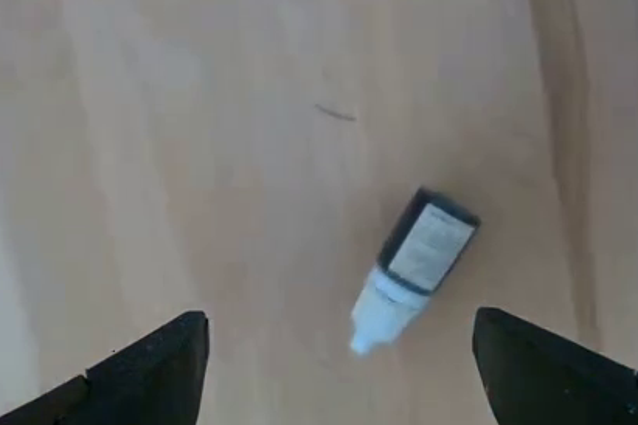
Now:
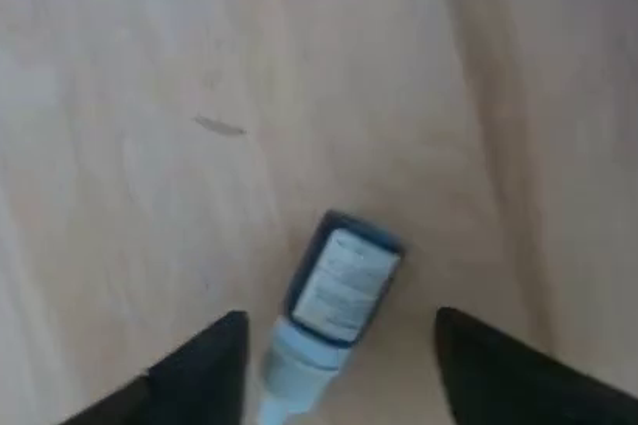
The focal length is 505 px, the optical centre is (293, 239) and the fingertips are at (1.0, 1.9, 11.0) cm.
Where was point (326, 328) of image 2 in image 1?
[412, 279]
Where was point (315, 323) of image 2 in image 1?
[404, 274]
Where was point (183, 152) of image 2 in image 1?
[302, 134]
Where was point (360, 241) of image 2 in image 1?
[444, 212]
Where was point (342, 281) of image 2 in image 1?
[428, 244]
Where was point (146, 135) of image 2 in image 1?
[272, 119]
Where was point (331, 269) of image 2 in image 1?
[420, 234]
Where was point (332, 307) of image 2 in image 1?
[419, 264]
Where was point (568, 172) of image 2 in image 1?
[622, 168]
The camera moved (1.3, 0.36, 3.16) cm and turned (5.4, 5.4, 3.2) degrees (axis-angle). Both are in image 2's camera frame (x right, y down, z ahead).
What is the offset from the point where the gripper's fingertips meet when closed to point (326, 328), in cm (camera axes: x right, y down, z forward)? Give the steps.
Match in image 1: (412, 279)
Lens distortion: small
With the camera's turn undone = (412, 279) rotated by (-5.4, -5.4, -3.2) degrees = (367, 321)
Shift in x = 367 - 326 = 41 px
Pixels from centre = 367 - 293 = 74 px
Depth = (focal length · move right - pixels from centre · move ahead) / shift = (505 · 1.3 - 74 · 3.16) / 41 = (656.5 - 233.84) / 41 = 422.66 / 41 = 10.3 cm
Right of the camera = (x - centre x) · depth / focal length = (326 - 293) · 10.3 / 505 = 0.7 cm
Down from the camera = (y - centre y) · depth / focal length = (328 - 239) · 10.3 / 505 = 1.8 cm
From the fingertips = (right, down, depth) - fingertips = (0.7, 1.8, 10.3) - (1.0, 1.9, 11.0) = (-0.3, -0.1, -0.7) cm
Is that point where the fingertips would close? yes
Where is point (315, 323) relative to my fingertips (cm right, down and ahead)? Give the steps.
Match in image 1: (404, 274)
Lens distortion: small
With the camera's turn undone = (404, 274) rotated by (-5.4, -5.4, -3.2) degrees = (359, 316)
Shift in x = 359 - 315 = 44 px
Pixels from centre = 359 - 293 = 66 px
Depth = (focal length · move right - pixels from centre · move ahead) / shift = (505 · 1.3 - 66 · 3.16) / 44 = (656.5 - 208.56) / 44 = 447.94 / 44 = 10.2 cm
Right of the camera = (x - centre x) · depth / focal length = (315 - 293) · 10.2 / 505 = 0.4 cm
Down from the camera = (y - centre y) · depth / focal length = (323 - 239) · 10.2 / 505 = 1.7 cm
From the fingertips = (right, down, depth) - fingertips = (0.4, 1.7, 10.2) - (1.0, 1.9, 11.0) = (-0.6, -0.2, -0.8) cm
Is that point where the fingertips would close? yes
